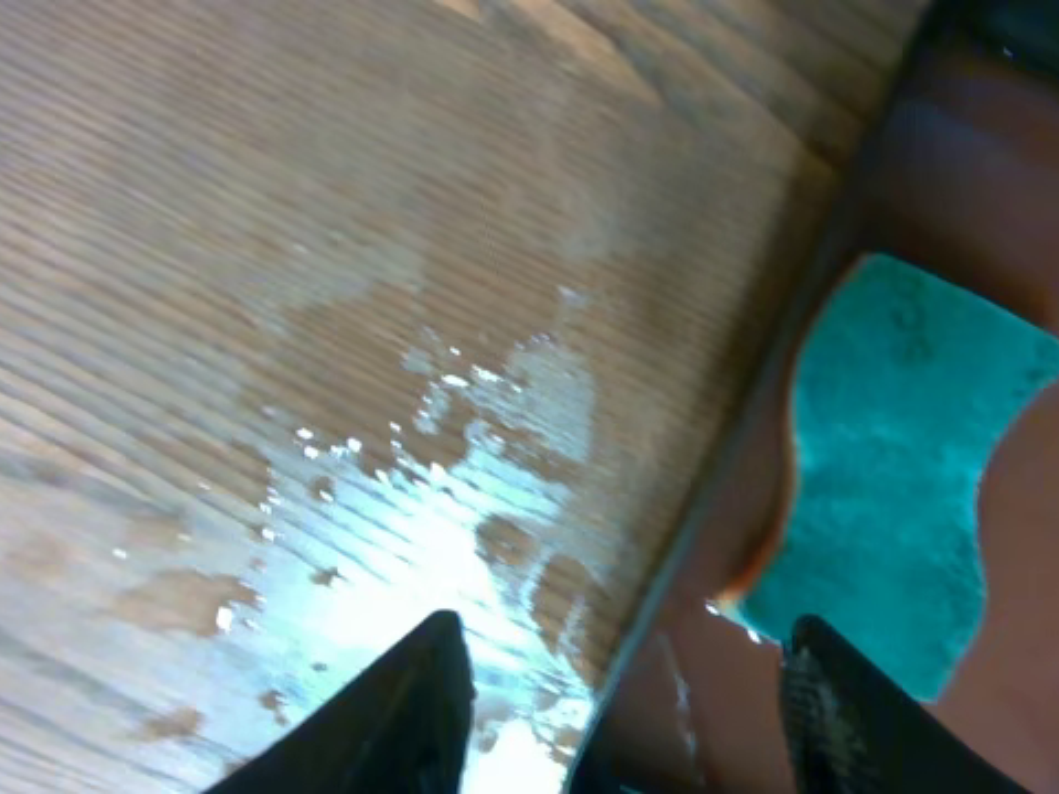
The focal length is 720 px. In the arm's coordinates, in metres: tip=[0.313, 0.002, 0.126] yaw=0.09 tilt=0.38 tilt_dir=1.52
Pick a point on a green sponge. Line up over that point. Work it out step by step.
Green sponge: pixel (921, 373)
Going straight down, the gripper lands at: (598, 468)
Gap right in the image ≈ 0.089 m
Gap up in the image ≈ 0.033 m
Image right, in the arm's axes = (cos(yaw), sin(yaw)) = (cos(0.09), sin(0.09)) = (0.996, 0.090)
Image up, in the arm's axes = (-sin(yaw), cos(yaw)) = (-0.090, 0.996)
Move = gap right * image right + gap up * image up = 0.089 * (0.996, 0.090) + 0.033 * (-0.090, 0.996) = (0.086, 0.041) m
New position = tip + move = (0.313, 0.002) + (0.086, 0.041) = (0.399, 0.043) m
Distance to move = sqrt(0.086^2 + 0.041^2) = 0.095 m
Lined up already (within 0.02 m)? 0.095 >= 0.02, so no
